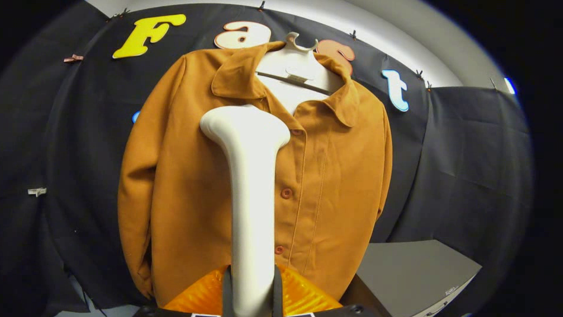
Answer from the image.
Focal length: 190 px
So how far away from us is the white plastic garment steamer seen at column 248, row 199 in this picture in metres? 0.120 m
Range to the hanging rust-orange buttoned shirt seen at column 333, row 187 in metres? 0.281 m
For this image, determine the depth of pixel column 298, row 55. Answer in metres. 0.305 m
